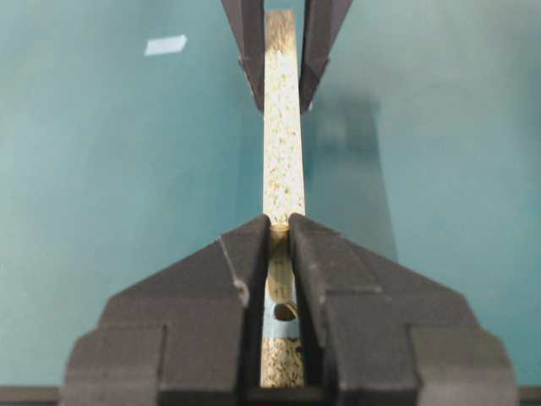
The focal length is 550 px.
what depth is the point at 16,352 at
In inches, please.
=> 9.7 in.
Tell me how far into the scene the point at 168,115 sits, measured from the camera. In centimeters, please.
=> Somewhere near 34.1 cm.
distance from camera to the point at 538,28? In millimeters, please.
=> The depth is 379 mm.
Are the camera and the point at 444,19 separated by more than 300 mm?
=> Yes
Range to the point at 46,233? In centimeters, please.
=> About 29.1 cm from the camera.
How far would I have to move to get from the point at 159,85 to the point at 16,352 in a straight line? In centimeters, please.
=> Estimated: 19.1 cm.
